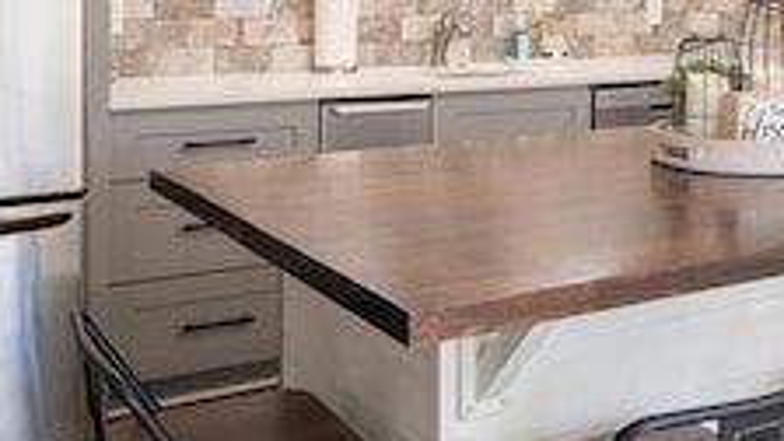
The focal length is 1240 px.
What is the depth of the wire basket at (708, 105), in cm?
248.4
